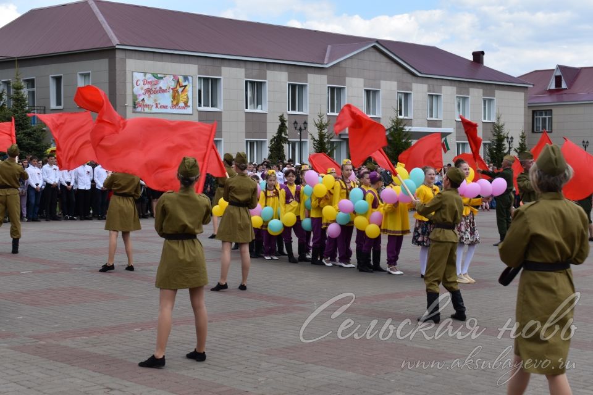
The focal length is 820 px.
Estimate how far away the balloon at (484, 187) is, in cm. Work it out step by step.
Endpoints: (484, 179), (484, 197)
Physical size ≈ 28.9 cm
Size in the image = 197 − 179 = 18 px
Depth = focal length × physical size ÷ size in the image = 820 × 28.9 ÷ 18 = 1316.6 cm
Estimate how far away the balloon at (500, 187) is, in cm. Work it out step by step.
Endpoints: (498, 177), (498, 195)
Physical size ≈ 30.8 cm
Size in the image = 195 − 177 = 18 px
Depth = focal length × physical size ÷ size in the image = 820 × 30.8 ÷ 18 = 1403.1 cm
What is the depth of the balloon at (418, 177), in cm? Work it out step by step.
Endpoints: (417, 167), (418, 187)
Physical size ≈ 29.7 cm
Size in the image = √((418 − 417)² + (187 − 167)²) = 20 px
Depth = focal length × physical size ÷ size in the image = 820 × 29.7 ÷ 20 = 1217.7 cm
